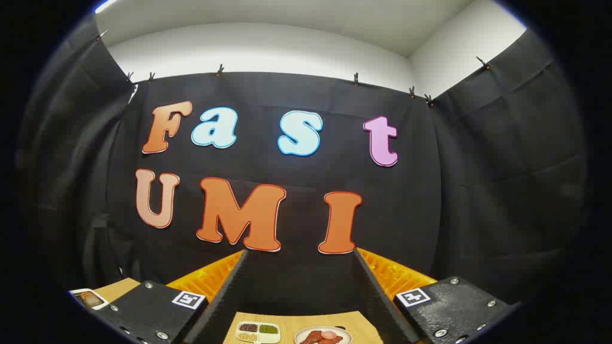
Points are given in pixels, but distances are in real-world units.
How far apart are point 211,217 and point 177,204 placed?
0.659ft

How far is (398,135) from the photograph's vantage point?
960mm

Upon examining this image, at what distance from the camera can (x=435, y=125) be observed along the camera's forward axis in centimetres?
100.3

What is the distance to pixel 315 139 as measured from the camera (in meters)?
0.903

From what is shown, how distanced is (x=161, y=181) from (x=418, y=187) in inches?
50.43

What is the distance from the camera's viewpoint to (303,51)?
1.934 m

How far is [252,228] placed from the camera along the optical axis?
756 mm

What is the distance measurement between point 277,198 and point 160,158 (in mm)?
671

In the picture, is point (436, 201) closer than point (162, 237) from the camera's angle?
No

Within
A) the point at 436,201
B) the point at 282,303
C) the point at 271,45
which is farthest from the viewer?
the point at 271,45

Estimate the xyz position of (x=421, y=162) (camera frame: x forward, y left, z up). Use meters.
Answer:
(0.920, -0.615, 0.056)

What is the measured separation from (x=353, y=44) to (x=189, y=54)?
216.8cm

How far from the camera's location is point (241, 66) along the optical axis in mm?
1725

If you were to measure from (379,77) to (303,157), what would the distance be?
6.263ft

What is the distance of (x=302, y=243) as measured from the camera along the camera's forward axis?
2.491 feet

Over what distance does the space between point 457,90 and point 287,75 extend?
1.064m

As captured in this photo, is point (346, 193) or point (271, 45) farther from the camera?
point (271, 45)

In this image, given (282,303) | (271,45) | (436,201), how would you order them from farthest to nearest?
(271,45) > (436,201) > (282,303)

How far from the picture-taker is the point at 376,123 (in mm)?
967

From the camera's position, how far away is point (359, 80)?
119.5cm

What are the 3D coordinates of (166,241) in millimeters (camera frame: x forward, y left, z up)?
(711, 661, -384)

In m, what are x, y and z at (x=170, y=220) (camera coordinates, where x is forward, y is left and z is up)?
(0.738, 0.633, -0.264)

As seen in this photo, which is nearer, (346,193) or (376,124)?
(346,193)
